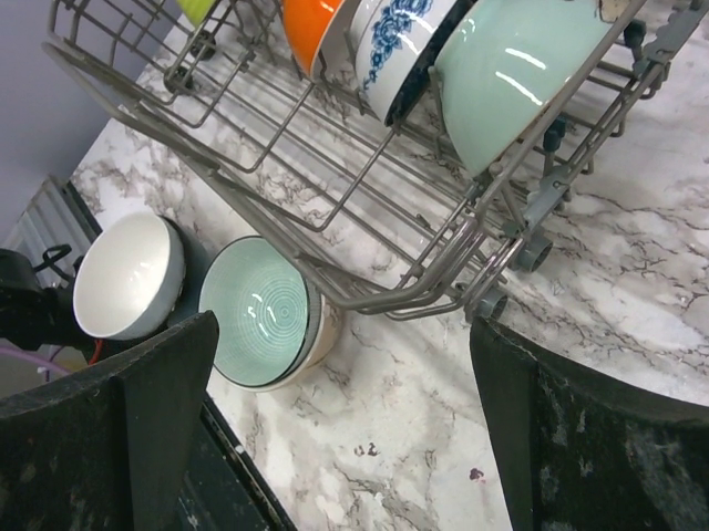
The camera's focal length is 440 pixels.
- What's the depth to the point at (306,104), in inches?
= 17.8
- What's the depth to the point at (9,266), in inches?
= 16.5
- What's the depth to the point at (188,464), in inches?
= 16.2
